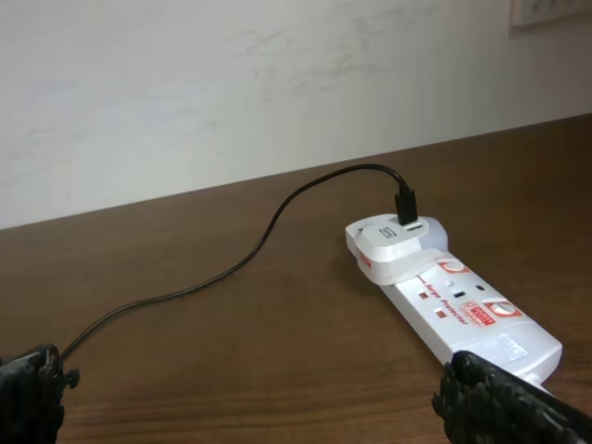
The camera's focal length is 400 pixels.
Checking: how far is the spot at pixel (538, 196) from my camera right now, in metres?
Roughly 0.449 m
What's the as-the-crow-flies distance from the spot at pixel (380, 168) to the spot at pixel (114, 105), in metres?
Roughly 0.384 m
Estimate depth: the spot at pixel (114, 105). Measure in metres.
Roughly 0.554 m
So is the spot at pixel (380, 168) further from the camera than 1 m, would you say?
No
